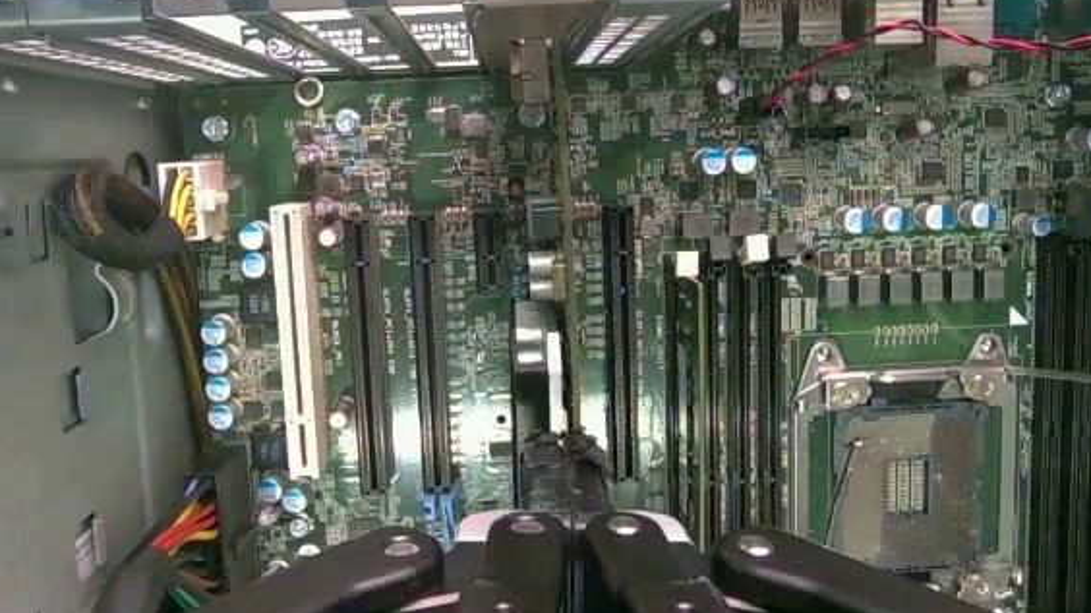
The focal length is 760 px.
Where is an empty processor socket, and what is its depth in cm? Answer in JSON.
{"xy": [904, 476], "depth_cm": 25.4}
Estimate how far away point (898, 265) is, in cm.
24.8
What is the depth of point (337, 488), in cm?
25.0
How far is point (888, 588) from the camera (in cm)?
9.2
